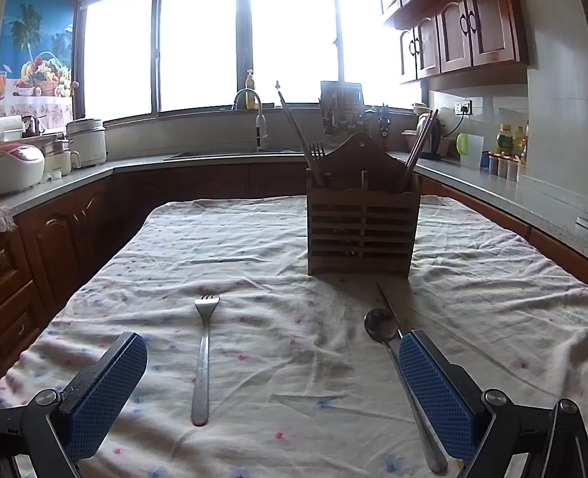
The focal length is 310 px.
Depth of the spot at pixel 422,254 from the viewer?
Options: 1.6 feet | 2.4 feet
1.6 feet
how far away is the spot at pixel 116,50 from the spot at pixel 34,205
Options: 9.2 feet | 5.6 feet | 3.4 feet
5.6 feet
Is the distance from the camera to the spot at pixel 34,205 greater than the distance to the spot at pixel 390,235?
Options: Yes | No
Yes
Quick one: depth of the spot at pixel 404,53?
Options: 5.5 feet | 38.7 feet | 20.2 feet | 10.5 feet
5.5 feet
Straight-line distance, the spot at pixel 63,71 to the spot at pixel 404,53?
Options: 14.8 feet | 27.8 feet | 7.9 feet | 4.2 feet
7.9 feet
